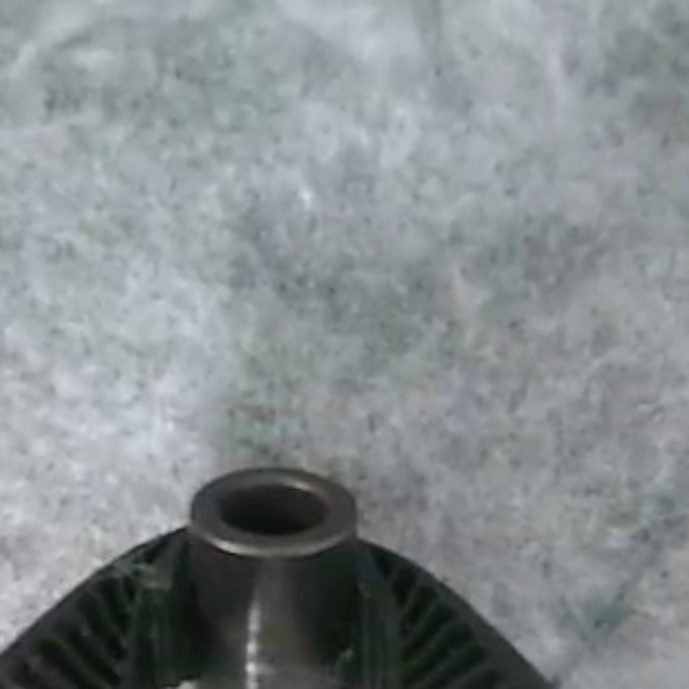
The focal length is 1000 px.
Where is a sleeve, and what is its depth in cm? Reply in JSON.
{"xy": [268, 661], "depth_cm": 11.1}
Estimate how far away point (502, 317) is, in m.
0.13
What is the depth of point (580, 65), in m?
0.12
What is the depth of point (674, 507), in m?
0.13
